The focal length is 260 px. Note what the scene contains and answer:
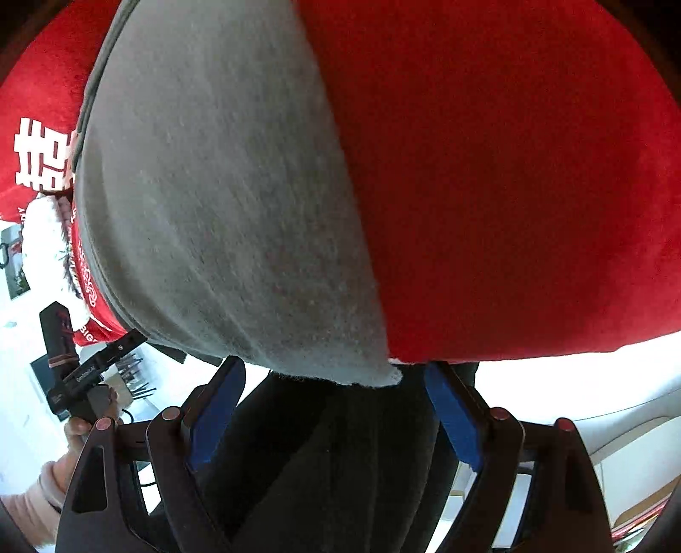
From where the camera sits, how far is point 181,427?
0.07 meters

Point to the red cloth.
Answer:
(511, 192)

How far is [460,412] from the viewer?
80 mm

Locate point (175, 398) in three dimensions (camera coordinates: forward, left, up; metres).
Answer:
(2.296, 1.744, -1.183)

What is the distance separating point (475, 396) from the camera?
0.08m

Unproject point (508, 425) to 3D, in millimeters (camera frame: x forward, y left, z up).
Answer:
(65, -60, -46)

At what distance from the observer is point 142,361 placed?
2.53 metres

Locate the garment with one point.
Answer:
[221, 213]

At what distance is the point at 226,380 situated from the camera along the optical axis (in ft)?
0.33

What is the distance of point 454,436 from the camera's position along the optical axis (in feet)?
0.28

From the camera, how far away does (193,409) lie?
0.254 ft

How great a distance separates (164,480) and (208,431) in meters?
0.04

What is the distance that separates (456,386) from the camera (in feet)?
0.29

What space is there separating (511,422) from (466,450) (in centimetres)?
1.9

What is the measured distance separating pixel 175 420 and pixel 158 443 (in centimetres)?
1.3
